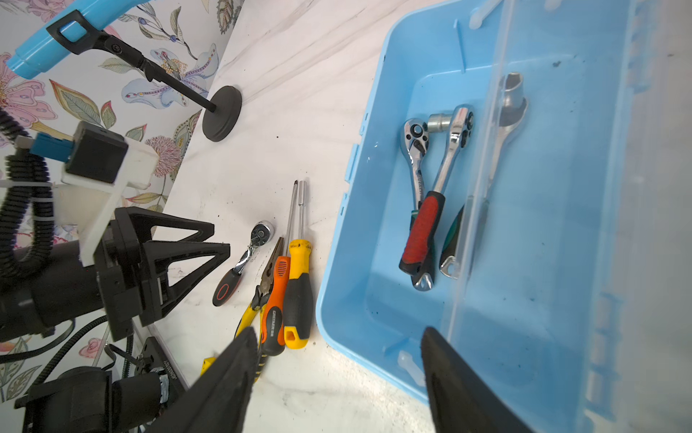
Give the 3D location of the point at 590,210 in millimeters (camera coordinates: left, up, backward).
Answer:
(-179, -4, -169)

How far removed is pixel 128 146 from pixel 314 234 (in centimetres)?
19.2

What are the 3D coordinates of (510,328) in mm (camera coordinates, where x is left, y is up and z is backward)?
(-129, -86, -179)

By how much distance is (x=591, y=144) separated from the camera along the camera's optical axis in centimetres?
17.7

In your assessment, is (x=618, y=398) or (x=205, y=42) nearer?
(x=618, y=398)

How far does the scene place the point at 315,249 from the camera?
297 millimetres

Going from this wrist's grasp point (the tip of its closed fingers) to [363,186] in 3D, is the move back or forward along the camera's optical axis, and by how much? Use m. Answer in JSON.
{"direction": "forward", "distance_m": 0.120}

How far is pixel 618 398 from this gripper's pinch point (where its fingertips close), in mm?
129

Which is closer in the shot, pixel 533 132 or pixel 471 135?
pixel 533 132

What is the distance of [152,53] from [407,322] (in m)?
0.698

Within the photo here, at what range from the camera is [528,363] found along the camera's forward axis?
0.169 m

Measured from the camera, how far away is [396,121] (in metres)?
0.250

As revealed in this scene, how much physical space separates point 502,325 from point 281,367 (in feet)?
0.768

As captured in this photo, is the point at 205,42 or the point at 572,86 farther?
the point at 205,42

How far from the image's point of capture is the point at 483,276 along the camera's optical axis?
19.5cm

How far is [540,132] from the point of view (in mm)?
197

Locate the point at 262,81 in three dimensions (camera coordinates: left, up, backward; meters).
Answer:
(0.139, 0.219, -0.457)

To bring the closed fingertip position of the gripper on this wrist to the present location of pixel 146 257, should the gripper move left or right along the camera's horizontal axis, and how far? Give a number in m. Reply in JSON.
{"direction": "left", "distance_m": 0.152}

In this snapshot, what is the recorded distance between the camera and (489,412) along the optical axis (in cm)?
5.7

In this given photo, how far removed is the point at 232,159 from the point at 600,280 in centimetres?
47.4

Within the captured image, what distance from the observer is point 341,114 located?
1.072 ft

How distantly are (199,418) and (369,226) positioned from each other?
0.191 m

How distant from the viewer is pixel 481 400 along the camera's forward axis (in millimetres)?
60

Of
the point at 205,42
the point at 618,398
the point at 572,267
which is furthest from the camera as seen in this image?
the point at 205,42

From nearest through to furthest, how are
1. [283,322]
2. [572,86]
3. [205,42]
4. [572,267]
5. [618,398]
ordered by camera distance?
[618,398] < [572,267] < [572,86] < [283,322] < [205,42]

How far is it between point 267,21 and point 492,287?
58.3cm

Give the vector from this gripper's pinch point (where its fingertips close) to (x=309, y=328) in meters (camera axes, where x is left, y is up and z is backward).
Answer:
(0.028, -0.073, -0.164)
